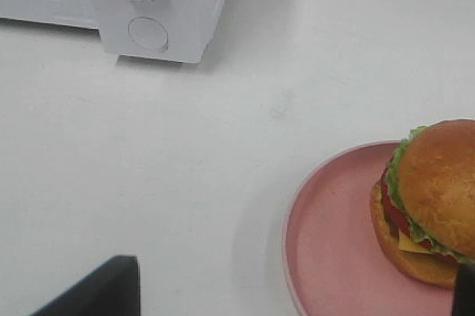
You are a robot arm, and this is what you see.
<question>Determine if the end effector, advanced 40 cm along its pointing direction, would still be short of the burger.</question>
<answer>No.</answer>
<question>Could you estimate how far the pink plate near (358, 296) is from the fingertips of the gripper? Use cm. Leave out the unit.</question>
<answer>26.0</answer>
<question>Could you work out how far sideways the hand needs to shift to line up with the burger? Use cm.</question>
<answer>9.6 right</answer>
